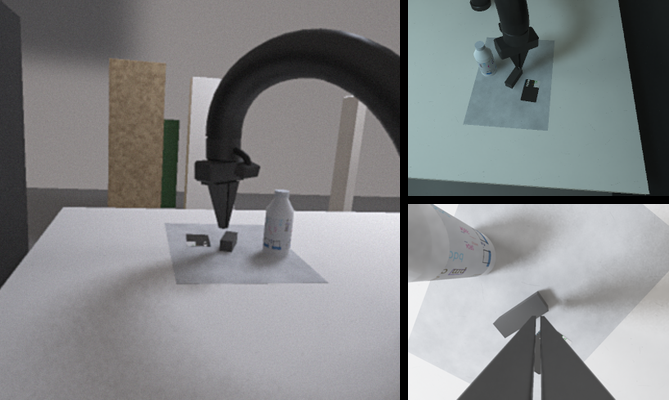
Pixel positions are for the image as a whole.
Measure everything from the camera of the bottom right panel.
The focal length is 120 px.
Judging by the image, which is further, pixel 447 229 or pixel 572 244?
pixel 572 244

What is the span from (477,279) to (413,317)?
5.13 inches

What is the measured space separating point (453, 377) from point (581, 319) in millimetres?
257

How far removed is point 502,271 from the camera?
0.16 meters

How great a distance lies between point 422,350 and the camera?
206 mm

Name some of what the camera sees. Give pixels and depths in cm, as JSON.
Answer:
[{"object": "bottle", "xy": [445, 246], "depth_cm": 7.8}, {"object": "block", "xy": [521, 314], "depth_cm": 15.3}]

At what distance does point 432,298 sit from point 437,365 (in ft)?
0.42

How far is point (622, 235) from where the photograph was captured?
0.477ft

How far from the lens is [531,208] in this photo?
142 millimetres

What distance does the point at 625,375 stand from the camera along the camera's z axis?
19.9 cm

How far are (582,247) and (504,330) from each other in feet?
0.50

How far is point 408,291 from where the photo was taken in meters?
0.18

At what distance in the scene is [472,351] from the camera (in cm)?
20.1

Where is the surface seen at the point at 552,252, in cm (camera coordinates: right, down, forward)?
(1.8, -6.6, 15.4)

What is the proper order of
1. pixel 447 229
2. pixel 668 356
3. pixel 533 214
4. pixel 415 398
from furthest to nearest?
1. pixel 415 398
2. pixel 668 356
3. pixel 533 214
4. pixel 447 229

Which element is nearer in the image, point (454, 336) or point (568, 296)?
point (568, 296)

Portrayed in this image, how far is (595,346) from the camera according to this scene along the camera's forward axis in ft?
0.61

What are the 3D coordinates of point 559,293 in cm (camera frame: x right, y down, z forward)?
(3.1, -1.2, 16.8)
